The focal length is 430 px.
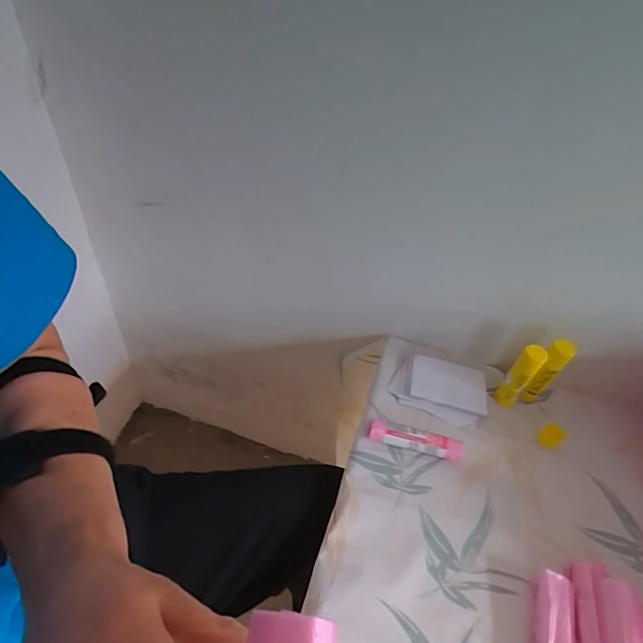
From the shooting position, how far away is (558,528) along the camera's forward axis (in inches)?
19.90

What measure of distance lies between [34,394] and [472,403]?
20.22 inches

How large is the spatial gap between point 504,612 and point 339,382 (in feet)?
1.443

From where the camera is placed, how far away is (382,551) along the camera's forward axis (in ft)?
1.530

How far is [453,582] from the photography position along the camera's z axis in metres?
0.458

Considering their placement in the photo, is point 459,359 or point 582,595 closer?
point 582,595

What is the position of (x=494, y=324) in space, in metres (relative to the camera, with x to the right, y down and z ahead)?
(0.236, 0.004, 0.586)

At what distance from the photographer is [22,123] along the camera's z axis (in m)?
0.636

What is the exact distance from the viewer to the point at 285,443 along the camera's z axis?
38.14 inches

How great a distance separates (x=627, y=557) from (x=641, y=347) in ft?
0.839

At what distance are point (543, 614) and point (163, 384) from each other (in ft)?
2.757

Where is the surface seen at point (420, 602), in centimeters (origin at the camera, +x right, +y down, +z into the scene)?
(10.1, 28.8, 44.0)

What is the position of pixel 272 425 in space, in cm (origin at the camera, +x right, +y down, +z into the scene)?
(-10.9, 23.0, 95.0)

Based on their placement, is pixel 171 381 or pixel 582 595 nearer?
pixel 582 595

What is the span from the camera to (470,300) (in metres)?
0.552

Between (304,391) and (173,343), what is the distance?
0.970ft

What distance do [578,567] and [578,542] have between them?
0.108 feet

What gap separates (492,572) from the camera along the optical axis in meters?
0.468

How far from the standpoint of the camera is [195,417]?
3.424 feet

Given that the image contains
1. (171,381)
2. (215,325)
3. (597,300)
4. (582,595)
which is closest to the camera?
(582,595)

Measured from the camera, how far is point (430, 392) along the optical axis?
60.6 centimetres

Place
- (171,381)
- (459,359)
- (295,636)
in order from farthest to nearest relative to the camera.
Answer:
1. (171,381)
2. (459,359)
3. (295,636)
